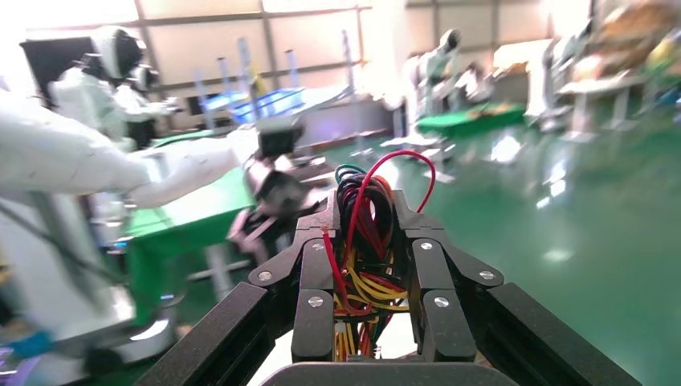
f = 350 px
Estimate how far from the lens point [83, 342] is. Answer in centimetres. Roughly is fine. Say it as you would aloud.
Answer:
one hundred sixty-five centimetres
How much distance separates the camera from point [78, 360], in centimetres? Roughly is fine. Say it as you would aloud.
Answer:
one hundred sixty-six centimetres
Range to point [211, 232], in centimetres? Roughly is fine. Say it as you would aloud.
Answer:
one hundred thirty-eight centimetres
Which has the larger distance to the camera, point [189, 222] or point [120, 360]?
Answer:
point [120, 360]
